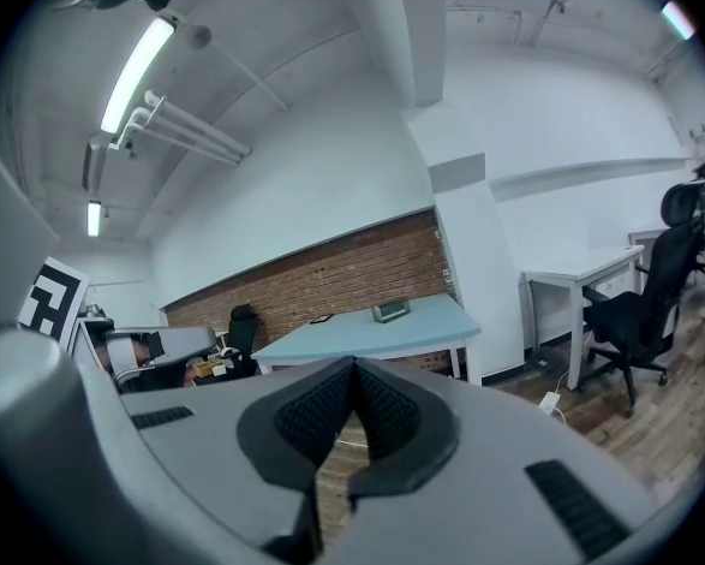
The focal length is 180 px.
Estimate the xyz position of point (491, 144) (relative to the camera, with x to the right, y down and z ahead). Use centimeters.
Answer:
(111.5, -108.4, 99.1)

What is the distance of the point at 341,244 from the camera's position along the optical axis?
1.59 metres

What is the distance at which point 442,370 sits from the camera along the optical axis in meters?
1.42

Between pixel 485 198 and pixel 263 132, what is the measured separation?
2.40 meters

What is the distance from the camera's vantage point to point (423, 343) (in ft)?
2.21

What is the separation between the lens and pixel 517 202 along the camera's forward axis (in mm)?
1076

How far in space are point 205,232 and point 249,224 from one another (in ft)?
3.07

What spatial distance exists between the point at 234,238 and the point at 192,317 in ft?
6.52

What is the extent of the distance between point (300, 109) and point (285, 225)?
4.395 ft

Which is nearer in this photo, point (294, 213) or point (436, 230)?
point (436, 230)

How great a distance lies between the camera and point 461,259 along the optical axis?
1.12 m

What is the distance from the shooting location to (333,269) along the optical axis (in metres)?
1.64

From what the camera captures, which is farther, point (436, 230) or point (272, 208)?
point (272, 208)

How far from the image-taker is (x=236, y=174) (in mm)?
1797

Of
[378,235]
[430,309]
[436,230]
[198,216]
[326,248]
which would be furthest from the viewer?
[198,216]

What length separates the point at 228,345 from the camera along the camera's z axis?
6.081 ft

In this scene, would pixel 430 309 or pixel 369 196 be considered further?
pixel 369 196

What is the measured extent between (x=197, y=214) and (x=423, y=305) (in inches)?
124.23

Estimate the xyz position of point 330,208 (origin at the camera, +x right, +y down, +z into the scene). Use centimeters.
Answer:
(-18.5, -62.3, 145.2)

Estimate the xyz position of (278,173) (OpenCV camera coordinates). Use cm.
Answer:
(-76.8, -109.8, 159.4)

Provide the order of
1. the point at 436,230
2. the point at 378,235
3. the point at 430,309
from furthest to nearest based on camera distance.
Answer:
1. the point at 378,235
2. the point at 436,230
3. the point at 430,309

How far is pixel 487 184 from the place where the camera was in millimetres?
995

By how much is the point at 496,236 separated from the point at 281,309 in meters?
2.04
